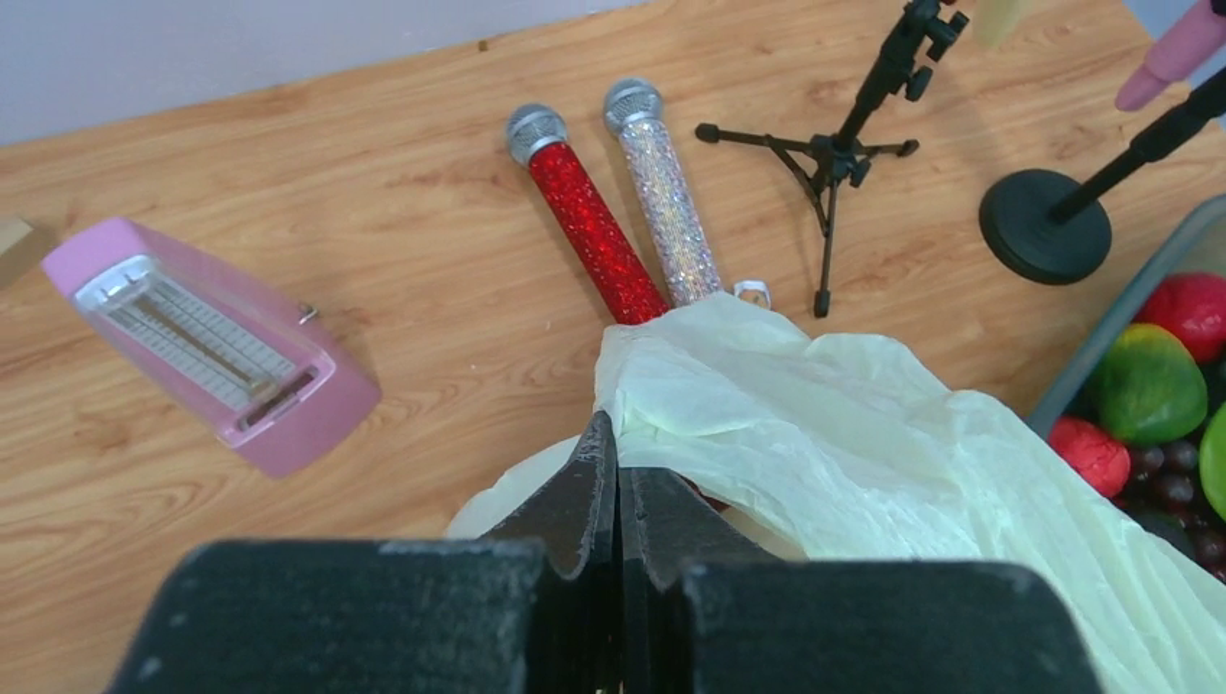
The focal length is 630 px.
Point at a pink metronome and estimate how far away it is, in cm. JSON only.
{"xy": [219, 339], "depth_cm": 32.7}
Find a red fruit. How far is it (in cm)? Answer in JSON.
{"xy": [1186, 307], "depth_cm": 45.2}
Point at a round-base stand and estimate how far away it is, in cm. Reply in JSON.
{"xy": [1048, 252], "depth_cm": 51.7}
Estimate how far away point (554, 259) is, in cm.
50.4
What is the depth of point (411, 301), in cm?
48.4
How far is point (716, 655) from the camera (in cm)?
3.3
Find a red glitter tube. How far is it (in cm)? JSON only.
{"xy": [542, 152], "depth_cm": 48.8}
